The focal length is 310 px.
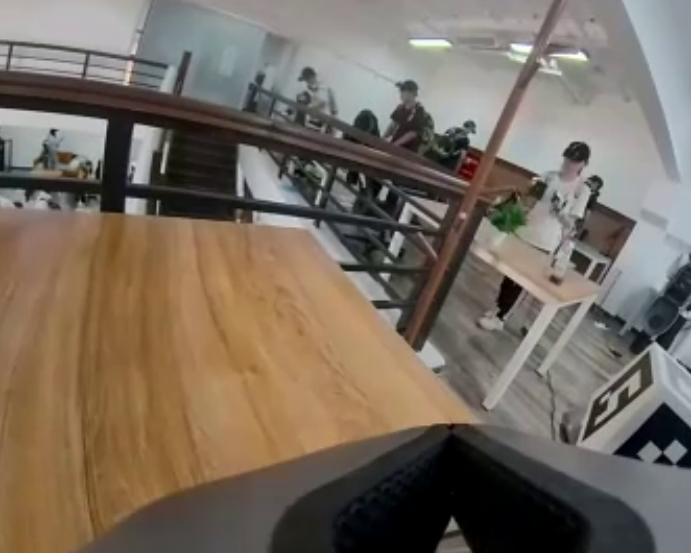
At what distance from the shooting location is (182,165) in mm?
4496

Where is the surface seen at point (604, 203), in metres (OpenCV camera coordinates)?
(3.235, -0.983, 3.051)

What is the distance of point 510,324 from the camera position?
7.653 ft

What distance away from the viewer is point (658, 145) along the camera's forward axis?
175.7cm

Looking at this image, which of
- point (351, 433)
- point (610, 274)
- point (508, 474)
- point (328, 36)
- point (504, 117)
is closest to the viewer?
point (508, 474)

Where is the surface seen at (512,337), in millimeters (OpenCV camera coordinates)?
(1275, 490, 2187)

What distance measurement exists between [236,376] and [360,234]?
2200 mm

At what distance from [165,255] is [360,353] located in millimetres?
385

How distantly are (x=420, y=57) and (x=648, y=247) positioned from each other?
4.94 m

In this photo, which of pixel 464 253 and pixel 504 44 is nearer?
pixel 464 253

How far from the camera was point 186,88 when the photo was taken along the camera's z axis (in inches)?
190.08

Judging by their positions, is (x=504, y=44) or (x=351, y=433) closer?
(x=351, y=433)

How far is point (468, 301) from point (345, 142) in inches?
80.88

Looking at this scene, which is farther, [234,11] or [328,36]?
[328,36]

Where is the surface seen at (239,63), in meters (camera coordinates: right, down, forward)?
(-2.018, -3.558, 4.992)

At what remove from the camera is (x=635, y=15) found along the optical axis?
779mm

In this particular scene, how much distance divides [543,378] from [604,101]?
3.92m

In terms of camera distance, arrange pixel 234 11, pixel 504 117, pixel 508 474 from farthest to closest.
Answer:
pixel 234 11, pixel 504 117, pixel 508 474

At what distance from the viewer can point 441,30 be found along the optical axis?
3.96 m

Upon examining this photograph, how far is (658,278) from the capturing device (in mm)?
2489

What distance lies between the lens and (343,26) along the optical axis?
15.720 feet

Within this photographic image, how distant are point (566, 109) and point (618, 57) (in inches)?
116.83

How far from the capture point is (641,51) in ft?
3.02
